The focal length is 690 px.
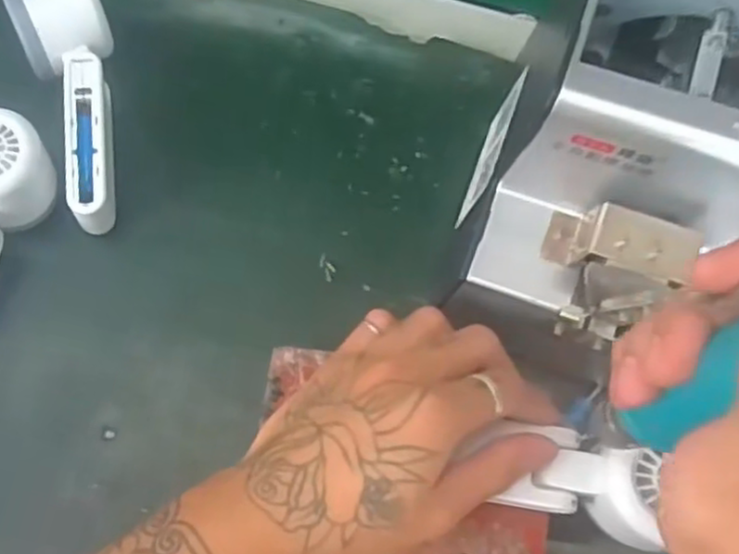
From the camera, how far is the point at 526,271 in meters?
0.36

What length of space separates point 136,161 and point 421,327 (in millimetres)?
215

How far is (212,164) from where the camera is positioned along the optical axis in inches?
17.34

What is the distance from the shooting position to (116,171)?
424 millimetres

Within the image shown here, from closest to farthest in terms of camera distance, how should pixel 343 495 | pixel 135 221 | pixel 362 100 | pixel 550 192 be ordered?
pixel 343 495
pixel 550 192
pixel 135 221
pixel 362 100

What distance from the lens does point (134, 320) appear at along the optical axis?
0.40 m

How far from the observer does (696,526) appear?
233 millimetres

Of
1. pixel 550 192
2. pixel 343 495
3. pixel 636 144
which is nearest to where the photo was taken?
pixel 343 495

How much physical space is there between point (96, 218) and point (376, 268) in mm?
170

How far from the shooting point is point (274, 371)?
0.36m

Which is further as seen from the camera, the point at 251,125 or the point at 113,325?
the point at 251,125

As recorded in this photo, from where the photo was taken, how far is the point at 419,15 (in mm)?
491

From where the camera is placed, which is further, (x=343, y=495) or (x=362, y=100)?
(x=362, y=100)

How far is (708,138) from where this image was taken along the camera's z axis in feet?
1.05

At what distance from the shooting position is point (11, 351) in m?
0.37

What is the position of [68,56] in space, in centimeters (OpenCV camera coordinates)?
(-18.2, -13.4, 40.4)

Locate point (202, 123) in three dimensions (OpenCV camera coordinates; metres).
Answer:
(-0.109, -0.100, 0.447)

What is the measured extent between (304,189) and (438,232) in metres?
0.09

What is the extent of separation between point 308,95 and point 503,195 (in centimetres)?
16.3

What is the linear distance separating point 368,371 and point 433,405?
0.04 meters

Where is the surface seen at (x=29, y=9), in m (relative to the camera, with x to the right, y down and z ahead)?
(-0.203, -0.161, 0.395)

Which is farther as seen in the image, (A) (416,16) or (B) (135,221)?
(A) (416,16)

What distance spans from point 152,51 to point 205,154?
0.08 m
